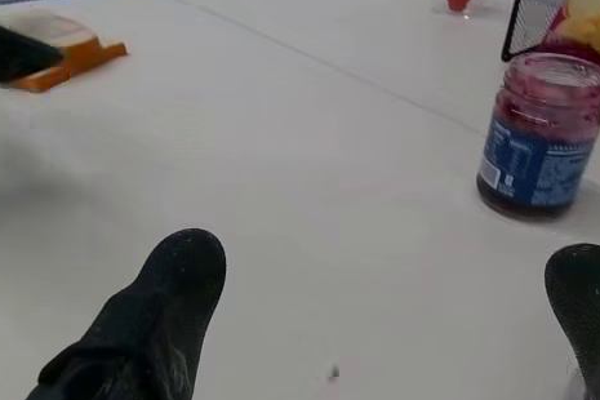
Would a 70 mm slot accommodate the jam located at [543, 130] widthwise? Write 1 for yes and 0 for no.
1

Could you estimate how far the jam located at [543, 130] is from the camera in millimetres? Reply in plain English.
The distance between the lens and the jam located at [543, 130] is 259 mm.

